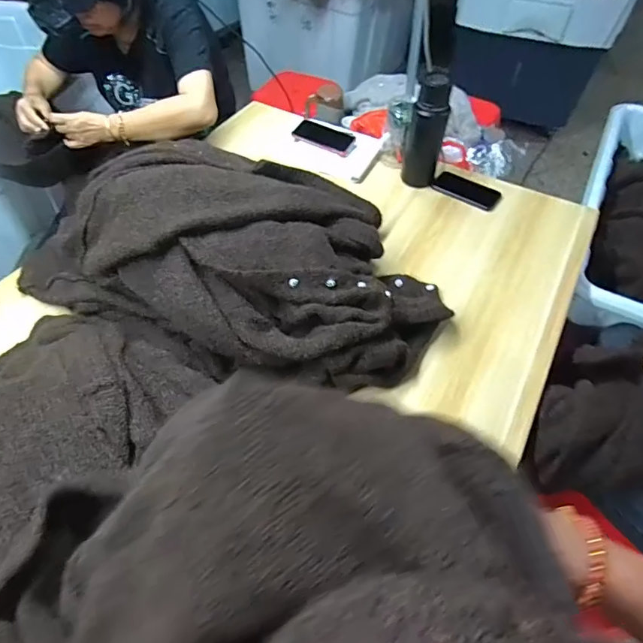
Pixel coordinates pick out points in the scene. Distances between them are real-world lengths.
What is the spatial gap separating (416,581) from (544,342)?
70.0 centimetres

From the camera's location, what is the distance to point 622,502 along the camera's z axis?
0.720 meters

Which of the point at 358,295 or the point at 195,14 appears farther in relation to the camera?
the point at 195,14

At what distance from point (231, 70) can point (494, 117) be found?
4.510ft

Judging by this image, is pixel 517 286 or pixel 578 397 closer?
pixel 578 397

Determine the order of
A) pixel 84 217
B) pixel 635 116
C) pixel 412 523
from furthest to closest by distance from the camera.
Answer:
pixel 635 116, pixel 84 217, pixel 412 523

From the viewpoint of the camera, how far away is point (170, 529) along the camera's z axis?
27.0 centimetres

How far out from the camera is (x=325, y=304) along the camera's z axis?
71.3 centimetres

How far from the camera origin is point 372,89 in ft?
4.818

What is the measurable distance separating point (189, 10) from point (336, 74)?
3.918 ft

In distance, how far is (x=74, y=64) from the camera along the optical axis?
117.1cm

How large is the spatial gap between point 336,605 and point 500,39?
2.537 meters

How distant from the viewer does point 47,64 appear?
114.9 centimetres

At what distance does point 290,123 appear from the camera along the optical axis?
47.19 inches

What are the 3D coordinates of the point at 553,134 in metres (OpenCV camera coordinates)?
(1.181, -0.953, 2.250)

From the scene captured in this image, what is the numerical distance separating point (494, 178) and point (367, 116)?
0.407 m

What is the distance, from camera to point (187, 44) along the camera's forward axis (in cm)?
104.3

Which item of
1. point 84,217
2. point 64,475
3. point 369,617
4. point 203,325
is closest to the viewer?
point 369,617

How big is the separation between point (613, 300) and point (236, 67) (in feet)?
6.933

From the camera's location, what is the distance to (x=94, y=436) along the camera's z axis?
1.725 feet

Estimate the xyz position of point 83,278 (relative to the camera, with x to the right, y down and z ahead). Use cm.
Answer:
(-43.5, -7.9, 80.3)

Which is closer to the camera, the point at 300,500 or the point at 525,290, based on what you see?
the point at 300,500

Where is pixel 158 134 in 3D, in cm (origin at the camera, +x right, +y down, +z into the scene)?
(-37.8, -43.4, 101.8)
